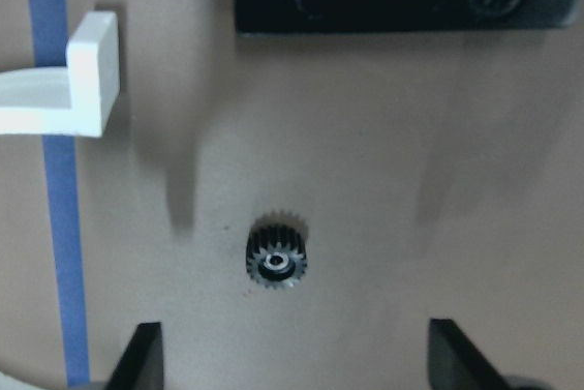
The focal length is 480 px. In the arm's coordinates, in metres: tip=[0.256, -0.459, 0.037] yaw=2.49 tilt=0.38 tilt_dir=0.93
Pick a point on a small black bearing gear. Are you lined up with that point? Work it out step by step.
Small black bearing gear: pixel (275, 248)
Spot straight below the gripper: (286, 269)
Gap right in the image: about -0.005 m
Gap up in the image: about 0.010 m
Image right, in the arm's axes = (cos(yaw), sin(yaw)) = (cos(2.49), sin(2.49)) = (-0.795, 0.606)
Image up, in the arm's axes = (-sin(yaw), cos(yaw)) = (-0.606, -0.795)
Move = gap right * image right + gap up * image up = -0.005 * (-0.795, 0.606) + 0.010 * (-0.606, -0.795) = (-0.002, -0.011) m
New position = tip + move = (0.256, -0.459) + (-0.002, -0.011) = (0.254, -0.470) m
Length of the move = sqrt((-0.002)^2 + (-0.011)^2) = 0.011 m
Lined up (within 0.02 m)? 0.011 < 0.02, so yes
